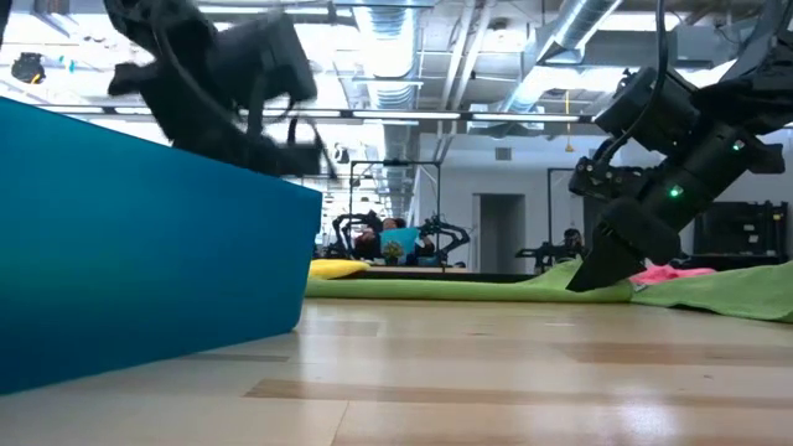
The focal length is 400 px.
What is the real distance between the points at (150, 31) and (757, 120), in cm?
51.4
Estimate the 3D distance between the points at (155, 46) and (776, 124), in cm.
52.5
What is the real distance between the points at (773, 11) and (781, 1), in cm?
0.9
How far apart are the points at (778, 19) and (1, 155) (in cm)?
74.7
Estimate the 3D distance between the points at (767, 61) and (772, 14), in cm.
7.6
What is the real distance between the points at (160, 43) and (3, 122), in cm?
21.1
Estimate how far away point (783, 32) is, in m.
0.365
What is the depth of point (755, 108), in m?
0.352
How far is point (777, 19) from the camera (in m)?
0.374
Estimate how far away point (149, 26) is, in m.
0.314
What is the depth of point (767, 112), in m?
0.351
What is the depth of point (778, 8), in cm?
38.0
